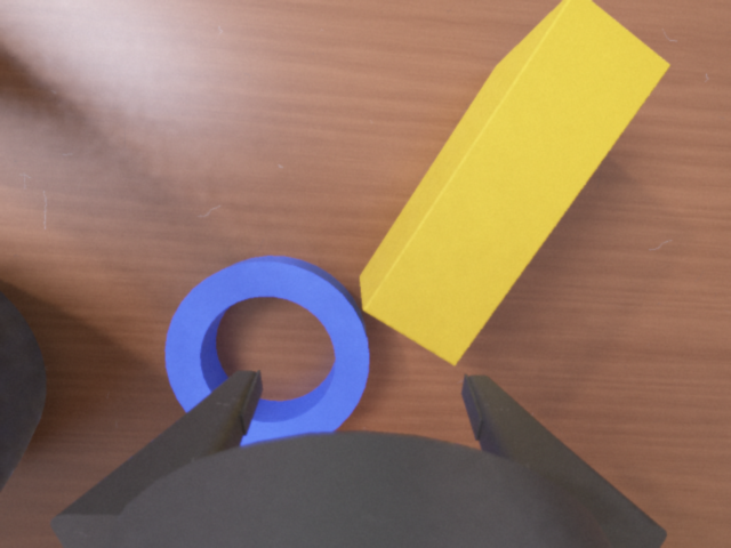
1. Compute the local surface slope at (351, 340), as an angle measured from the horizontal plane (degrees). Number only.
0
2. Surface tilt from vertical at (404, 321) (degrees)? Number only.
90
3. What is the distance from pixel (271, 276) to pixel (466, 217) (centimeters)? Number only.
11
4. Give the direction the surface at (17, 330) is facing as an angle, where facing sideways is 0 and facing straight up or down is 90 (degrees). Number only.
25
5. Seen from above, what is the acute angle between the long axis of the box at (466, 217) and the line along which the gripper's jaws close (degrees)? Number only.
58
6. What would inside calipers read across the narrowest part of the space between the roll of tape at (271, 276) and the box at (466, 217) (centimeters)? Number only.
1
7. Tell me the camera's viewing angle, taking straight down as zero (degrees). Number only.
11
